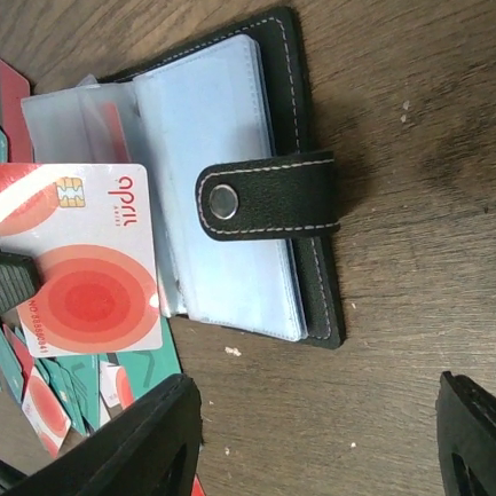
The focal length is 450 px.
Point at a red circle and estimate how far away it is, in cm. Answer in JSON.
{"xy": [47, 406], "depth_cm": 34.8}
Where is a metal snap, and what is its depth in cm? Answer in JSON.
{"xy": [223, 197], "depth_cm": 12.4}
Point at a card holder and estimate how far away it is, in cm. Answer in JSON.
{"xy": [284, 189], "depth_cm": 11.7}
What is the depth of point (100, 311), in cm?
18.2
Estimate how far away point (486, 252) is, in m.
0.110
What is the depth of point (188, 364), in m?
0.211
